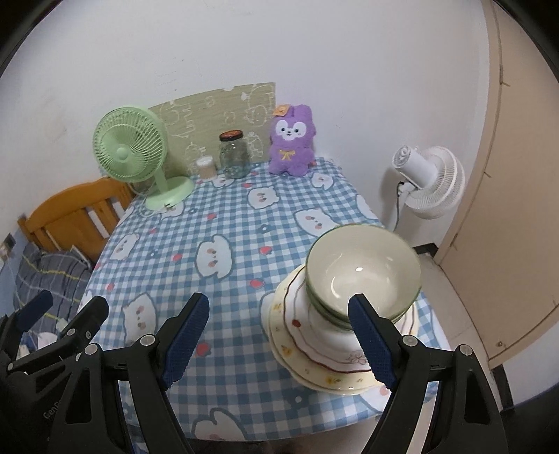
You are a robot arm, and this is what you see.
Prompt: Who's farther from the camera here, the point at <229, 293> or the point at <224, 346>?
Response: The point at <229, 293>

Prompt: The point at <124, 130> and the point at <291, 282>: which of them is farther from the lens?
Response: The point at <124, 130>

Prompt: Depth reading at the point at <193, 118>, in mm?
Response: Around 556 mm

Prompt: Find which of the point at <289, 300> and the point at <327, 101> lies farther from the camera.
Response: The point at <327, 101>

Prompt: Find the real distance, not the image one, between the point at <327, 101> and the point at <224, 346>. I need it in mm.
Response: Around 712 mm

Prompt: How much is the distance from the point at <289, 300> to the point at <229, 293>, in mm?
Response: Around 118 mm

